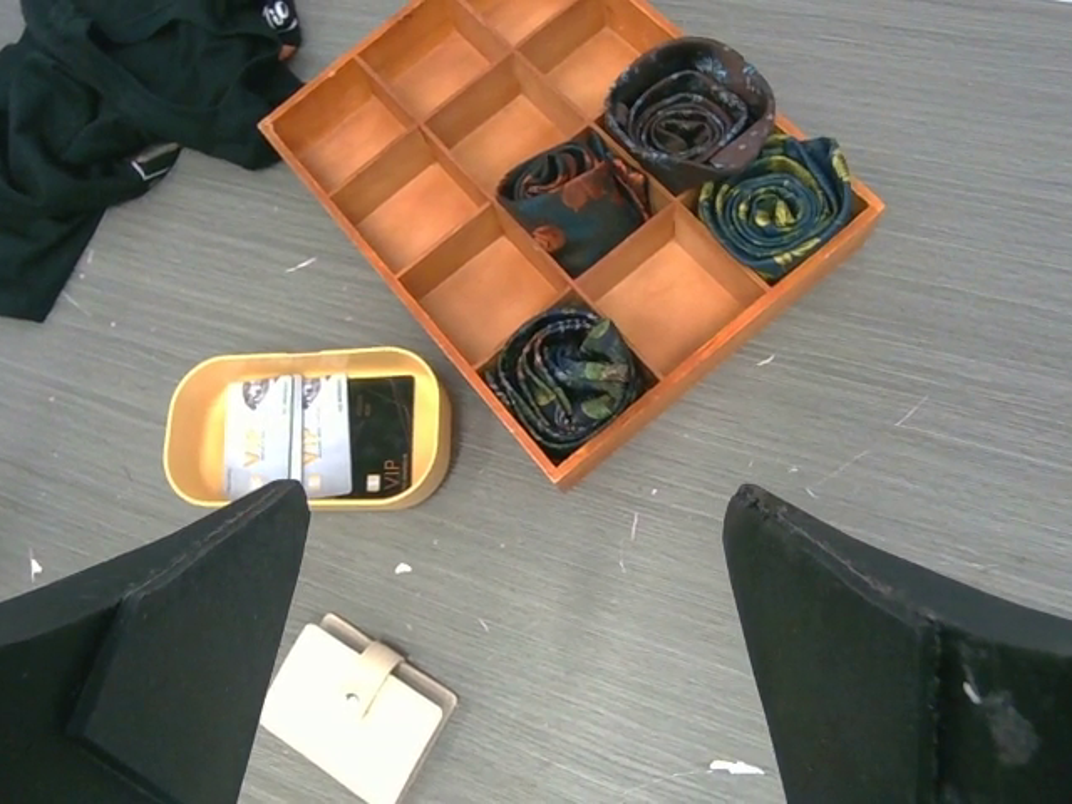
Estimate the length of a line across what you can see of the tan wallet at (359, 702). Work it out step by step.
Actual size: about 8.2 cm
Edge pixels: (315, 764), (396, 651)
Size in the image = sqrt((396 - 315)^2 + (764 - 651)^2) = 139 px
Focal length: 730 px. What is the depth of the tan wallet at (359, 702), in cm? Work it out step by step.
Depth = focal length * actual size / size in the image = 730 * 8.2 / 139 = 43.1 cm
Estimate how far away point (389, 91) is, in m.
0.519
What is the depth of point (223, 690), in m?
0.110
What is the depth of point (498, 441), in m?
0.485
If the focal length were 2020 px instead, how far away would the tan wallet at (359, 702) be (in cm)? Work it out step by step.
Depth = focal length * actual size / size in the image = 2020 * 8.2 / 139 = 119.2 cm
